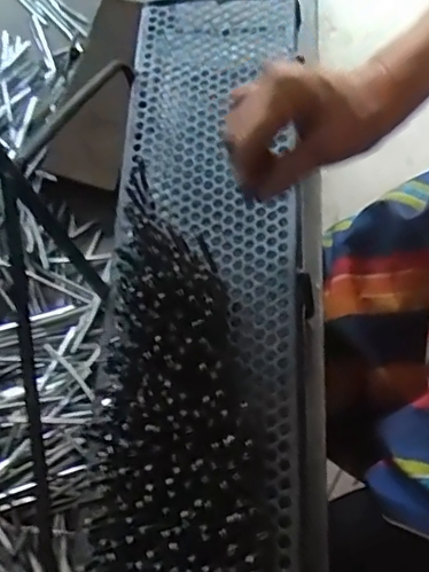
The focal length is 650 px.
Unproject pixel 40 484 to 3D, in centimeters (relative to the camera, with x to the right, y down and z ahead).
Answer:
(-13.0, 15.2, 50.5)

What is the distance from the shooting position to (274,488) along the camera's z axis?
1.355 ft

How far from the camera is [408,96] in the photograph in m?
0.41

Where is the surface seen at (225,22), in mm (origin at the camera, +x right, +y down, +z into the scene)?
(12, -248, 629)

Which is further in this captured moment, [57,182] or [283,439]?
[57,182]

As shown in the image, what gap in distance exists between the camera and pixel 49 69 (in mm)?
734

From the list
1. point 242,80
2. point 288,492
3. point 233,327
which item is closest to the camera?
point 288,492

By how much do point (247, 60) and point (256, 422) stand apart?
0.34m

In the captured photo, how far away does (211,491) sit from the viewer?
382 mm

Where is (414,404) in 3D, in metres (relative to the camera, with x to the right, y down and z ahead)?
(0.175, 0.104, 0.546)

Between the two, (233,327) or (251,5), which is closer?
(233,327)

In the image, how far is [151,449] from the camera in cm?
40.2

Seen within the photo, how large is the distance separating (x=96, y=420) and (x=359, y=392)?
0.26m

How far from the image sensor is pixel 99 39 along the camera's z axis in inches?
28.88

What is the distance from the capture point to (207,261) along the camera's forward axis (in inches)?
19.90

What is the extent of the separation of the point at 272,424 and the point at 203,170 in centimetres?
23.0

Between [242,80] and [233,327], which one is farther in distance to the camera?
[242,80]

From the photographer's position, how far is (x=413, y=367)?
55.2 centimetres

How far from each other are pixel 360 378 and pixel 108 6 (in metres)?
0.49

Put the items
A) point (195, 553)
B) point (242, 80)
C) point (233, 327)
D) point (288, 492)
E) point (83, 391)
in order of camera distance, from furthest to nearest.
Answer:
point (242, 80), point (83, 391), point (233, 327), point (288, 492), point (195, 553)

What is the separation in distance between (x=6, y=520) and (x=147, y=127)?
1.110ft

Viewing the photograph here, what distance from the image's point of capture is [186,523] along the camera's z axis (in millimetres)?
377

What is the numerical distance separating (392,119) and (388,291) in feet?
0.61
